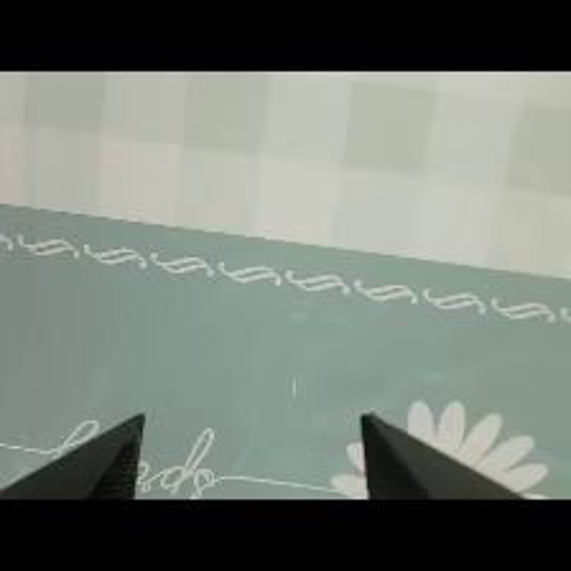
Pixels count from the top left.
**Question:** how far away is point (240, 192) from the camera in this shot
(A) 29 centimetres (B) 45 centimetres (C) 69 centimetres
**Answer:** (A)

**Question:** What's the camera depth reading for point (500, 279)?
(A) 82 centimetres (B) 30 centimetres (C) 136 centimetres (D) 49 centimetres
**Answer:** (B)

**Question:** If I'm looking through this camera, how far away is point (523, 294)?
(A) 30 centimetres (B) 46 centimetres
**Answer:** (A)

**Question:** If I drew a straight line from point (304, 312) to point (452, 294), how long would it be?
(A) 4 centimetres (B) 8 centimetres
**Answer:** (B)

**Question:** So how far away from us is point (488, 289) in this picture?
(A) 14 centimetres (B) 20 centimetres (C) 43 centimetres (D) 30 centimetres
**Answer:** (D)

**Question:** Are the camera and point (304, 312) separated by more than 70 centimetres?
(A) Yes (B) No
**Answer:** (B)

